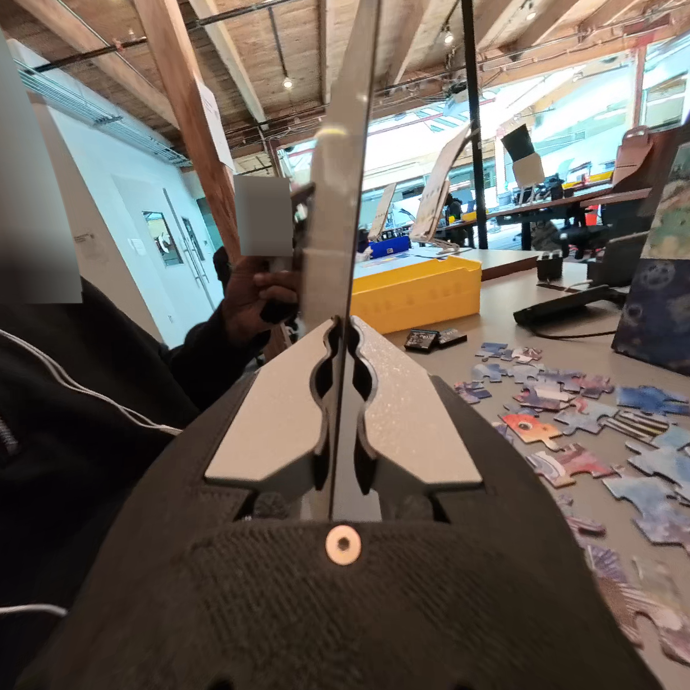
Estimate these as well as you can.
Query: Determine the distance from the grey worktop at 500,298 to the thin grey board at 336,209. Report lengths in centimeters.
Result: They're about 61.8 cm apart.
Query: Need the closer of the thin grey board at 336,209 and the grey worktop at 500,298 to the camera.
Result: That's the thin grey board.
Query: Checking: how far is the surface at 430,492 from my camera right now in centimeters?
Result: 6.2 cm or so.
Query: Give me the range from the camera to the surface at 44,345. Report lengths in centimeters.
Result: I'd estimate 25.2 cm.
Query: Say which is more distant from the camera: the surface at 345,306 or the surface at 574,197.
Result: My answer is the surface at 574,197.
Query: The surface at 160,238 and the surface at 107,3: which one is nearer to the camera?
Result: The surface at 107,3 is nearer.
